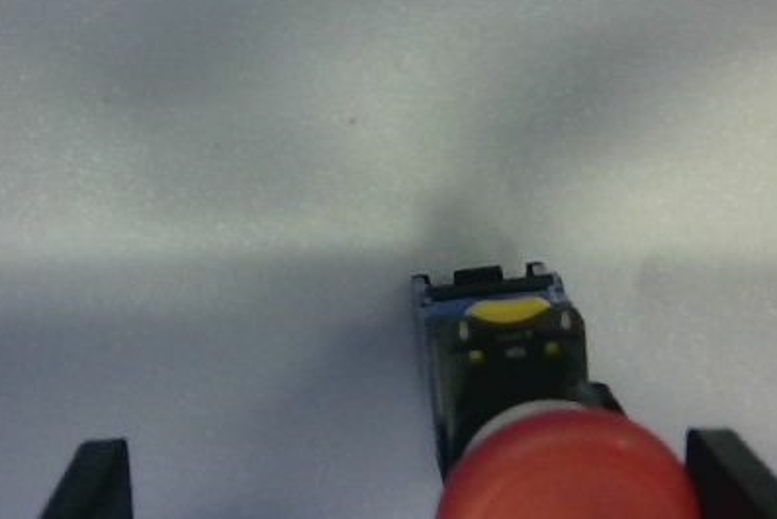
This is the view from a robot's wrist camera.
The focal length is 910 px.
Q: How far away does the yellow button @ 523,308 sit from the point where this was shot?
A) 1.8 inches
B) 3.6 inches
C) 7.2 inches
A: C
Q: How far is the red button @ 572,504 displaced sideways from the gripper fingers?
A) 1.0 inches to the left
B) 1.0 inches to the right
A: B
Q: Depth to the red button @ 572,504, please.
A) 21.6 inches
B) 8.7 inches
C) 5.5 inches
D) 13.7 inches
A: C
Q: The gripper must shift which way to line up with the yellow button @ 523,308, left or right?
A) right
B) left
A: A
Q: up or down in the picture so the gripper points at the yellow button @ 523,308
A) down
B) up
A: B
